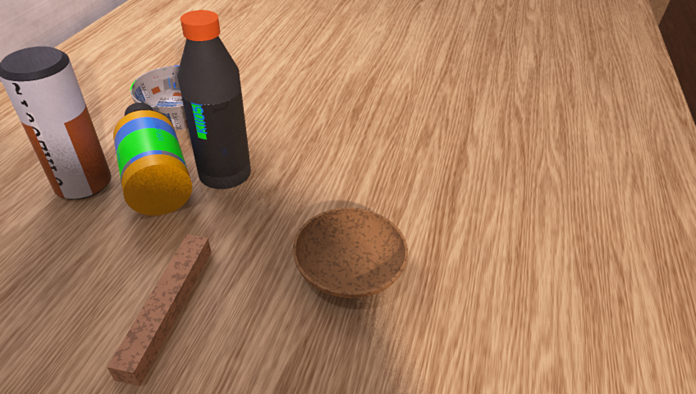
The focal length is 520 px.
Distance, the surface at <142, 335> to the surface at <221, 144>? 18.4cm
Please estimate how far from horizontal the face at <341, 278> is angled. 0 deg
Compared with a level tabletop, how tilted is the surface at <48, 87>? 90 deg
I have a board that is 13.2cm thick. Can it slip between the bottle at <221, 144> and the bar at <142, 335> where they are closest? nope
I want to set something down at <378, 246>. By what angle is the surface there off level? 30 deg
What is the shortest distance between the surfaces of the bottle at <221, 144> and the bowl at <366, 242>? 10.1cm
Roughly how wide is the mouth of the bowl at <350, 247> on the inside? 9.0cm
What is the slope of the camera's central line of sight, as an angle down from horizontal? 43 deg
